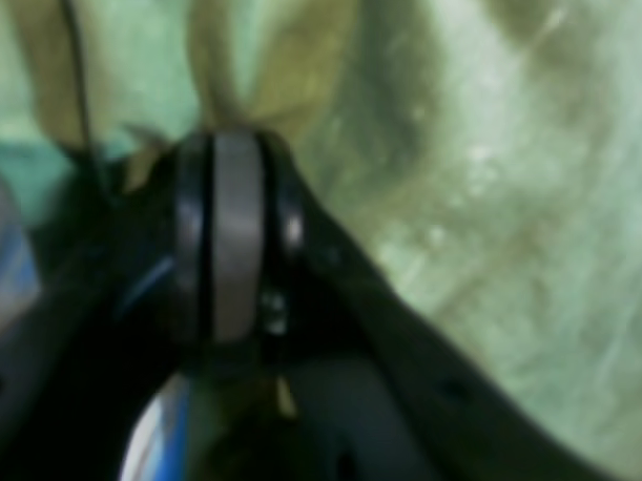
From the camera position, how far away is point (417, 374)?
0.070m

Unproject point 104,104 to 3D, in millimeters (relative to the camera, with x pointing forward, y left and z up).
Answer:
(96, 39, 24)

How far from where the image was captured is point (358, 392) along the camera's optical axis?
76 millimetres

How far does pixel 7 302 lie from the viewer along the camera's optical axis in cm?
9.7

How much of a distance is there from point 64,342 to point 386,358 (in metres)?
0.039

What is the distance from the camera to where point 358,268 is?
3.41 inches

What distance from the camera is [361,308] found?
0.256 ft

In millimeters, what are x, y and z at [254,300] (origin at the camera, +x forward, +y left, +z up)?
(95, 11, -10)

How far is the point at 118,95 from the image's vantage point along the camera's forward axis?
0.318ft

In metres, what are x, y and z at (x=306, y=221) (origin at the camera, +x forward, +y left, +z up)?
(0.095, 0.003, 0.003)

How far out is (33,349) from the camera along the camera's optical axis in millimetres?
65

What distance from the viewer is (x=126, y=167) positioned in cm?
10.0

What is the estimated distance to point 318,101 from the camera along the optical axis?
124 mm
